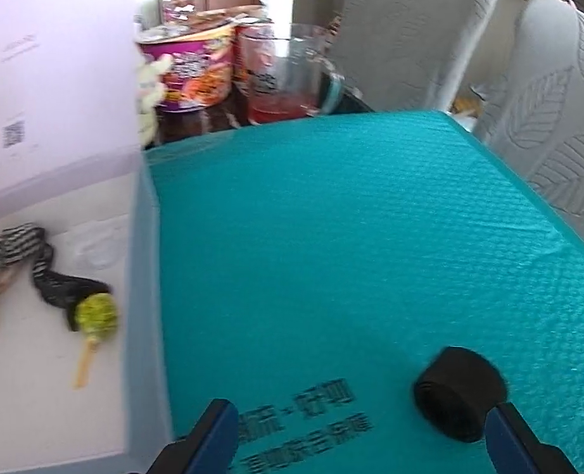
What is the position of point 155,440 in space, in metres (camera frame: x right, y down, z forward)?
(-0.064, 0.086, 0.148)

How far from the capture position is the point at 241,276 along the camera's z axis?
9.71 inches

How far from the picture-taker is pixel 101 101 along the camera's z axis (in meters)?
0.262

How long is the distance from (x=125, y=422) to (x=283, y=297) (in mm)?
128

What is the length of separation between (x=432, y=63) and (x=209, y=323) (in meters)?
0.608

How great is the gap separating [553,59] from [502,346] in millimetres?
386

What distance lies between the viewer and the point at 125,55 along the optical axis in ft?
0.865

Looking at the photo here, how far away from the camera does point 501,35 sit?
1.663 m

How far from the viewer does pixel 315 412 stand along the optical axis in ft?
0.585

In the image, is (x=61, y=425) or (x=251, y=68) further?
(x=251, y=68)

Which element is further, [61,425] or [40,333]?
[40,333]

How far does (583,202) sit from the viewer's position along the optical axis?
35.1cm

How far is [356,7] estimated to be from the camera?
783 millimetres

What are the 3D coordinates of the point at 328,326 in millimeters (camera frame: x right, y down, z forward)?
(20, 51, 216)

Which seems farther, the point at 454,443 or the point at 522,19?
the point at 522,19

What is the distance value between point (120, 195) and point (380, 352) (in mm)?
225

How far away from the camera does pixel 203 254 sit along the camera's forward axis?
0.262 metres
